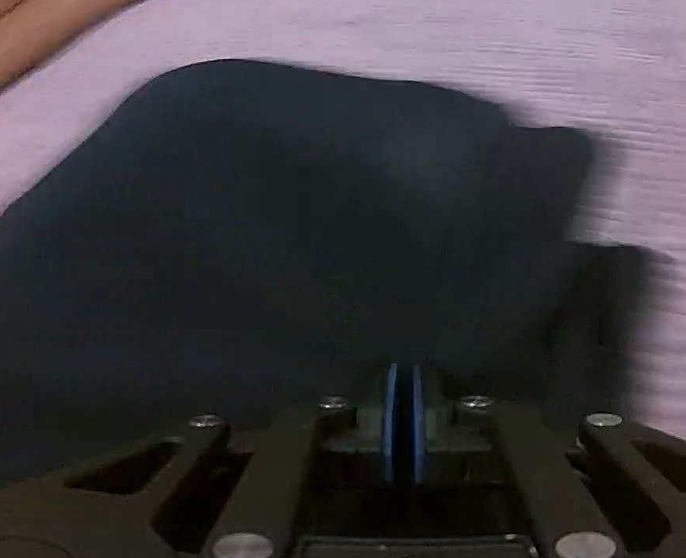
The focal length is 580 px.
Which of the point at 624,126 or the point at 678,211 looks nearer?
the point at 678,211

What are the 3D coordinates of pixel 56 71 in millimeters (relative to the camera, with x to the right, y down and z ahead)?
(-318, -216, 551)

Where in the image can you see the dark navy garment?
[222, 222]

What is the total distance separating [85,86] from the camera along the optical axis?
1.641 ft

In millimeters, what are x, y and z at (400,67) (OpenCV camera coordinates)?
(43, -166, 438)

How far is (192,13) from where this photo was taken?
62.1 centimetres

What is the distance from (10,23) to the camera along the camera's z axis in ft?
1.755

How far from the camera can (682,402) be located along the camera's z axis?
19.7 centimetres

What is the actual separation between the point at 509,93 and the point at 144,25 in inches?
17.91

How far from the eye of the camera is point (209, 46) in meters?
0.526

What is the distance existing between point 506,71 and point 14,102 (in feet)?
1.550

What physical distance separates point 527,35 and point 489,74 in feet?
0.312

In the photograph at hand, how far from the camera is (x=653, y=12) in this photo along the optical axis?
0.502m

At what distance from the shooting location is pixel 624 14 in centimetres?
50.2

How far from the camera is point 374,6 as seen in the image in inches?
22.04

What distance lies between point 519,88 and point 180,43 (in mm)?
349
